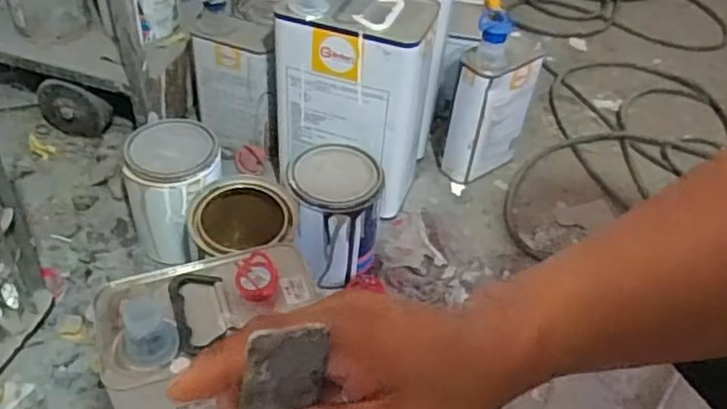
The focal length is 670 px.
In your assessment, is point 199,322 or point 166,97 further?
point 166,97

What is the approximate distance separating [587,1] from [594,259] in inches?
45.21

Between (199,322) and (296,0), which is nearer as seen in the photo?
(199,322)

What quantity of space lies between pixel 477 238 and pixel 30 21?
0.637 meters

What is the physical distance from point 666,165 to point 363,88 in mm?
514

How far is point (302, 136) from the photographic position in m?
0.796

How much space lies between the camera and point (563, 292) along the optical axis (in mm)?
298

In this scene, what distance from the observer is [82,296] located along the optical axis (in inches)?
28.76

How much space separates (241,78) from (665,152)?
0.628m

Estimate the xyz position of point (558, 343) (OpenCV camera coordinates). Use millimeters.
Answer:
(86, 62, 299)

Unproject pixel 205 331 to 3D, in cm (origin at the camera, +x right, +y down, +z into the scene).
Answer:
(-12.4, 9.9, 51.5)

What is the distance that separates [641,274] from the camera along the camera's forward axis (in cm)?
30.6

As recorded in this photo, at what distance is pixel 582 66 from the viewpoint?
1157mm

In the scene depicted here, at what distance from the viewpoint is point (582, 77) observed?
1137 mm

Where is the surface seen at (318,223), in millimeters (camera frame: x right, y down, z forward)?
(-48, 20, 696)

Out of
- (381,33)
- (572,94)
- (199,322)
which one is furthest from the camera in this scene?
(572,94)

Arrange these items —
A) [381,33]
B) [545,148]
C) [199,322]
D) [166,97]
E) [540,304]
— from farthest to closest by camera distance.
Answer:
[545,148], [166,97], [381,33], [199,322], [540,304]

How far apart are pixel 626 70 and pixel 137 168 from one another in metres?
0.860

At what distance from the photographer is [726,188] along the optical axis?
0.318 m

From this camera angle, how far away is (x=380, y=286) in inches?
30.23

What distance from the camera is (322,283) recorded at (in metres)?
0.760

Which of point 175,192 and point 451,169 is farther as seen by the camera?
point 451,169

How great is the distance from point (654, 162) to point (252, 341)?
890mm
